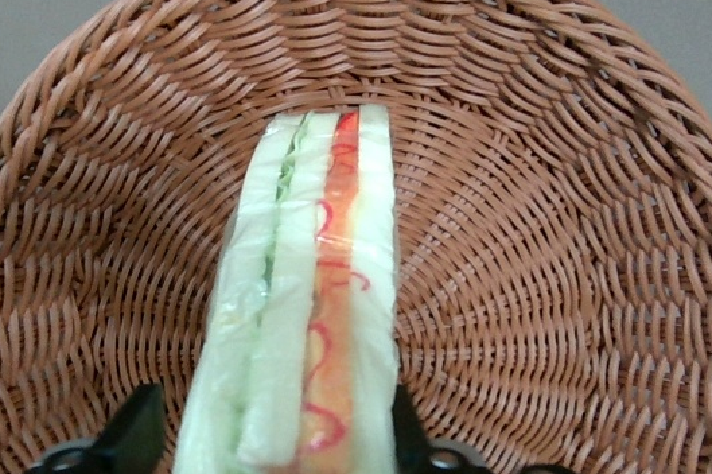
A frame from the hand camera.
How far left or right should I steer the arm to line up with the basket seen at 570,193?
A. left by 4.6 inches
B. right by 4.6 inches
B
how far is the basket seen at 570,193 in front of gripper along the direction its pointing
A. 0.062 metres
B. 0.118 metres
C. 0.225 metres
A
